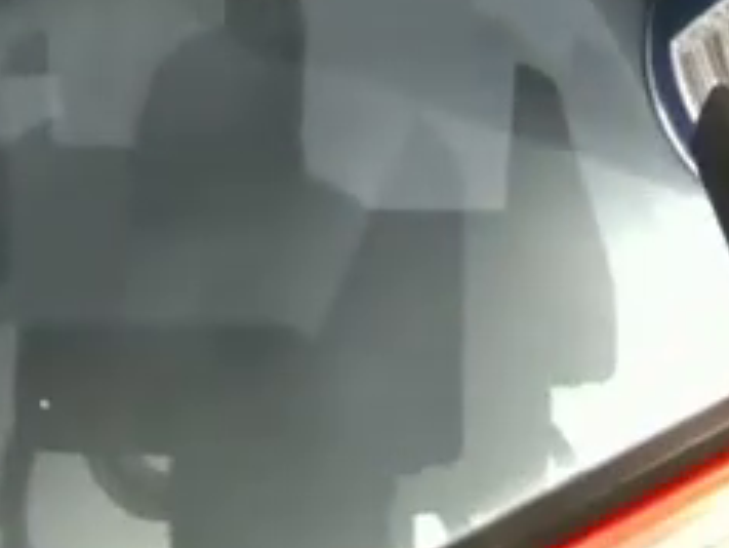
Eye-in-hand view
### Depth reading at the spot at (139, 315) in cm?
17.1 cm

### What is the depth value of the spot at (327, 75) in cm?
17.5 cm

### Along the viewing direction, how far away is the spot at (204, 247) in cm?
17.2 cm

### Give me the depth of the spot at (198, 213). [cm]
17.2 cm

